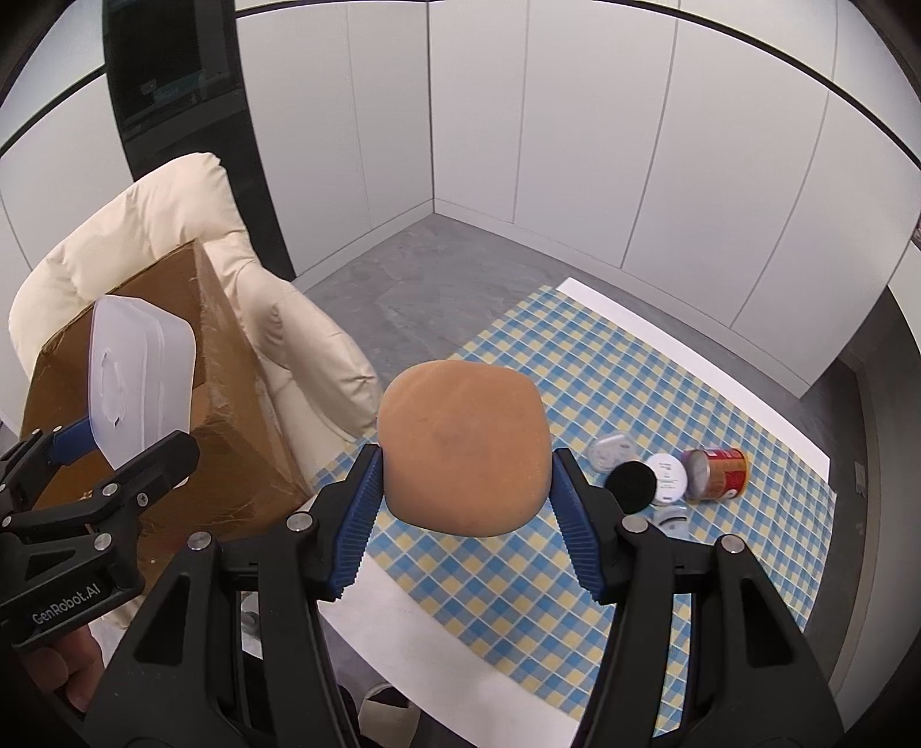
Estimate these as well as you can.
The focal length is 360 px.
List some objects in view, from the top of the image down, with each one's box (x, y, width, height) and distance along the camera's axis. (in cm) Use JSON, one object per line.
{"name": "cardboard box", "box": [23, 242, 286, 347], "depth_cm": 22.4}
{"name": "red tin can", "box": [682, 448, 67, 52], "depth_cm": 26.3}
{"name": "white round lid", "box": [645, 453, 42, 52], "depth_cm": 30.1}

